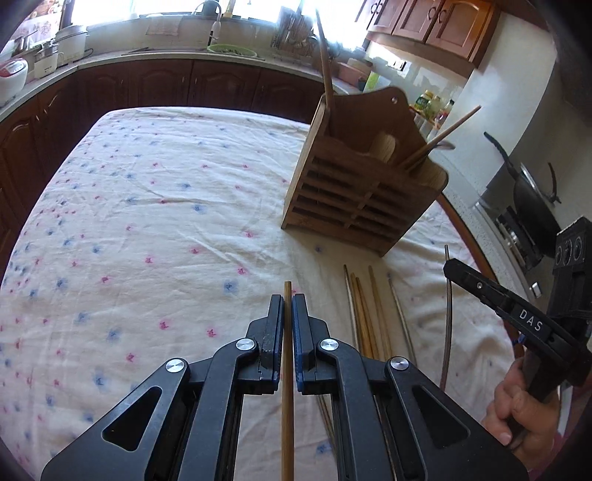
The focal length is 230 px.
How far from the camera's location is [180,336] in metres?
0.152

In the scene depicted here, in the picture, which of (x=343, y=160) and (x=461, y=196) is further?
(x=461, y=196)

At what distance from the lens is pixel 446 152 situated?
0.723 m

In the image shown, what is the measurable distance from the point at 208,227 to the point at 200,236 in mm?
15

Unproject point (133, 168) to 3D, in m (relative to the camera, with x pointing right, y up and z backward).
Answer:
(-0.202, 0.100, -0.245)

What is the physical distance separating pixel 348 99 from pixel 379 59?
1845 millimetres

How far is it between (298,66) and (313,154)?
1.349 meters

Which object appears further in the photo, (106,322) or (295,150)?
(295,150)

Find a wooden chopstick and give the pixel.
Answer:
(287,370)

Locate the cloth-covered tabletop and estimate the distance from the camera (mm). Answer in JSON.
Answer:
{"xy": [148, 222], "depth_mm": 204}

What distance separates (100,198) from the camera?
0.653ft

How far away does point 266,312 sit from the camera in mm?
188

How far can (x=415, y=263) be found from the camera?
29.3 cm

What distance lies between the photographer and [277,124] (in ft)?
1.419

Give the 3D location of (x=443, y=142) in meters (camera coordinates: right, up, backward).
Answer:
(0.186, 0.119, -0.202)

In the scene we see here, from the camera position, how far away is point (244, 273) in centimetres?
20.6

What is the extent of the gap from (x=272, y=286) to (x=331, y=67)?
66.52 inches

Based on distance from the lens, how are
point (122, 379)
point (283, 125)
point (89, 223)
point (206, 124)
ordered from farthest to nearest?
point (283, 125) > point (206, 124) > point (89, 223) > point (122, 379)

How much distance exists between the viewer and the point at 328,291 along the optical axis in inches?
8.74
